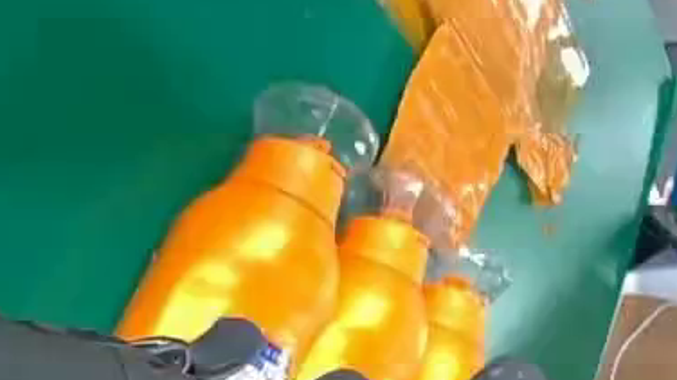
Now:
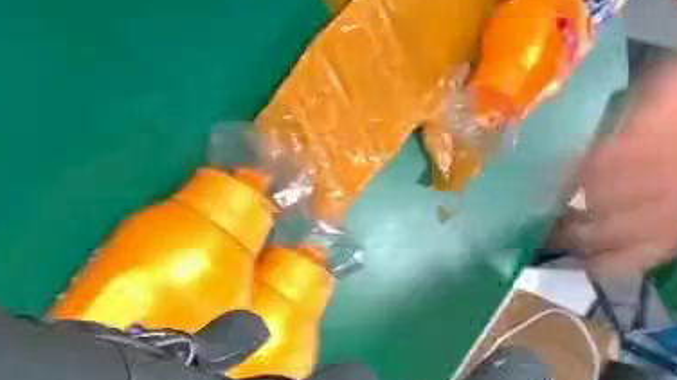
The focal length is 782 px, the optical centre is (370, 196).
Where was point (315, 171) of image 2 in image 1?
[439, 206]
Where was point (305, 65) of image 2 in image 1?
[406, 105]
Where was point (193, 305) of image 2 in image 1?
[382, 345]
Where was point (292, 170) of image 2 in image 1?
[419, 207]
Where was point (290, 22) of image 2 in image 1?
[384, 68]
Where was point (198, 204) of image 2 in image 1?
[359, 249]
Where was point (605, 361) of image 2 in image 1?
out of view
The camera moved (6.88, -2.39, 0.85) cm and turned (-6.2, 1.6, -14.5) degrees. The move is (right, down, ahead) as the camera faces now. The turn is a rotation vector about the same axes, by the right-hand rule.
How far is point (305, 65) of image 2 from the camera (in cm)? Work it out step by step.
Same point in image 1: (406, 105)
Lens distortion: small
Without the rotation = (406, 105) rotated by (6.2, -1.6, 14.5) degrees = (418, 28)
Disparity in x = 418 - 305 = 113 px
Pixels from centre = 418 - 370 = 48 px
Depth = (focal length * move right - pixels from centre * move ahead) / disparity = (782 * 6.88 - 48 * 0.85) / 113 = (5380.16 - 40.8) / 113 = 5339.36 / 113 = 47.3 cm
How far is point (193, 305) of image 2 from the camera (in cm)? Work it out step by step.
Same point in image 1: (382, 345)
Lens distortion: small
Without the rotation = (382, 345) rotated by (6.2, -1.6, 14.5) degrees = (334, 255)
Disparity in x = 334 - 193 = 141 px
Pixels from centre = 334 - 370 = -36 px
Depth = (focal length * move right - pixels from centre * move ahead) / disparity = (782 * 6.88 - (-36) * 0.85) / 141 = (5380.16 - (-30.6)) / 141 = 5410.76 / 141 = 38.4 cm
